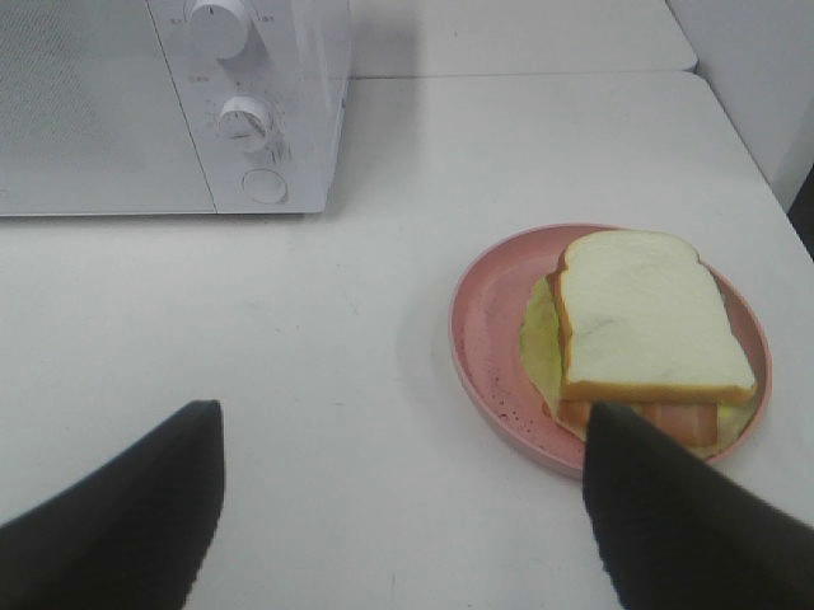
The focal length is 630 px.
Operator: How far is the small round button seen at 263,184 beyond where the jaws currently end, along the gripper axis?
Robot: About 41.3 cm.
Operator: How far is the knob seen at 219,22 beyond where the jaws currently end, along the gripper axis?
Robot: About 33.4 cm.
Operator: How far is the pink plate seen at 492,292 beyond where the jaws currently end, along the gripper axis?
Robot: About 34.0 cm.
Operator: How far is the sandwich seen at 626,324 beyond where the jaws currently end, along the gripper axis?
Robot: About 26.0 cm.
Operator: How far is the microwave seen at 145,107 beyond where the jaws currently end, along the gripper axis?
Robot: About 38.5 cm.
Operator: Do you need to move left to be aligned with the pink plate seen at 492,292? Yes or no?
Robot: no
